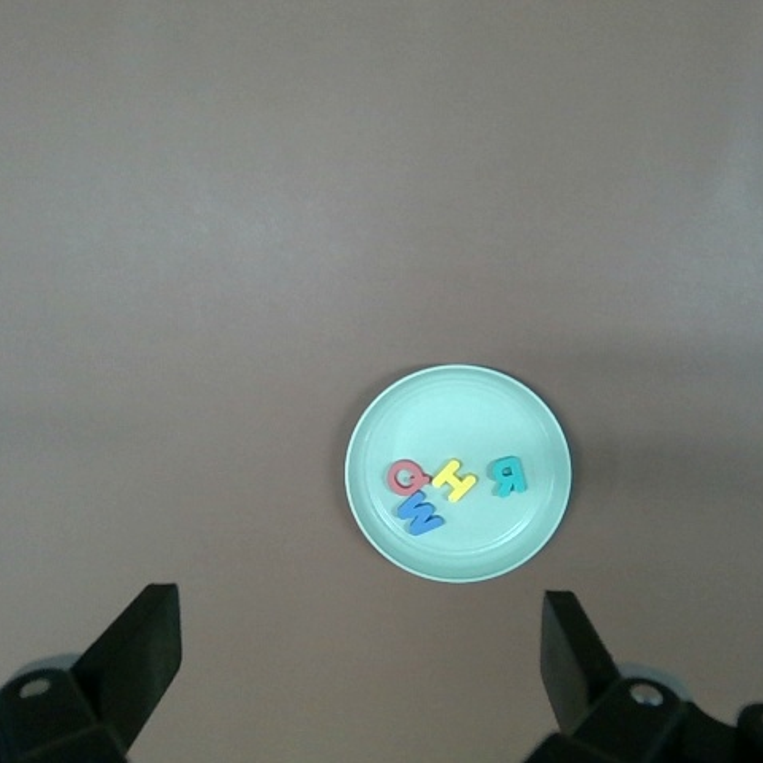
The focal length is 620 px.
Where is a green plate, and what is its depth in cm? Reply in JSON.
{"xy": [468, 414], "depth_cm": 55.8}
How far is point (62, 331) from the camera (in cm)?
56.9
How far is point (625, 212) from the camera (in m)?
0.53
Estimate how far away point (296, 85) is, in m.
0.53
